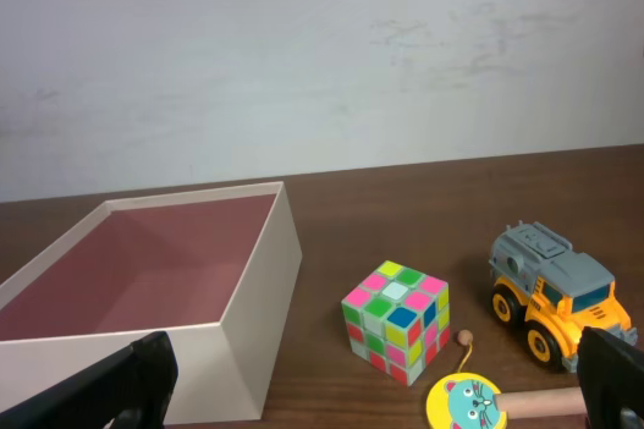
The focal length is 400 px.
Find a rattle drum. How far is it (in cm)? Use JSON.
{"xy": [467, 402], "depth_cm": 25.3}
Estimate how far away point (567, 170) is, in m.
0.537
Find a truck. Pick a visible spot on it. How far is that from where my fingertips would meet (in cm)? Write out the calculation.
Where the fingertips would meet: pixel (364, 353), depth ≈ 9.5 cm
Truck: pixel (557, 289), depth ≈ 25.7 cm
Forward = object depth − fingertip depth = 25.7 − 9.5 = 16.2 cm
Right of the fingertips ≈ 12.6 cm
Down from the fingertips ≈ 1.8 cm
Distance = √(forward² + right² + down²) = √(16.2² + 12.6² + 1.8²) = 20.6 cm
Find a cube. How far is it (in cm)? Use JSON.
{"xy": [397, 320], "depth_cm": 26.0}
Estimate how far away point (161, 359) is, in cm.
8.9
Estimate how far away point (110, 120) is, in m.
0.610
